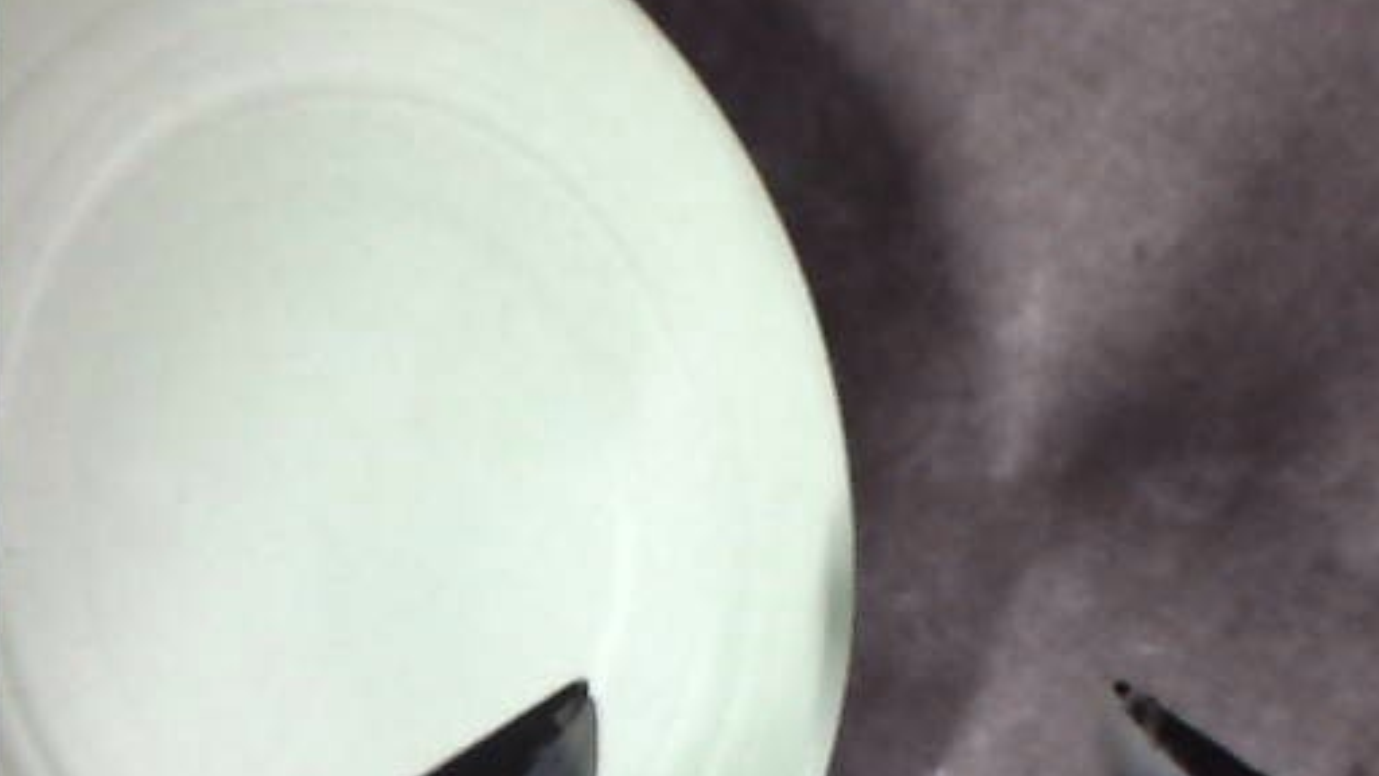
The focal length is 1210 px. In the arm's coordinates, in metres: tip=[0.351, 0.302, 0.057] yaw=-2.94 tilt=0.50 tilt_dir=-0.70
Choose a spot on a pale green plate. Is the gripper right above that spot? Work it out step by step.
Pale green plate: pixel (332, 429)
Spot straight below the gripper: (955, 666)
Gap right in the picture ≈ -0.106 m
Gap up in the picture ≈ 0.033 m
Picture right, in the arm's axes = (cos(yaw), sin(yaw)) = (cos(-2.94), sin(-2.94)) = (-0.980, -0.200)
Picture up, in the arm's axes = (-sin(yaw), cos(yaw)) = (0.200, -0.980)
Move = gap right × picture right + gap up × picture up = -0.106 × (-0.980, -0.200) + 0.033 × (0.200, -0.980) = (0.110, -0.011) m
Target = tip + move = (0.351, 0.302) + (0.110, -0.011) = (0.461, 0.291) m
Length of the move = √(0.110² + (-0.011)²) = 0.111 m
Lined up (within 0.02 m)? 0.111 ≥ 0.02, so no
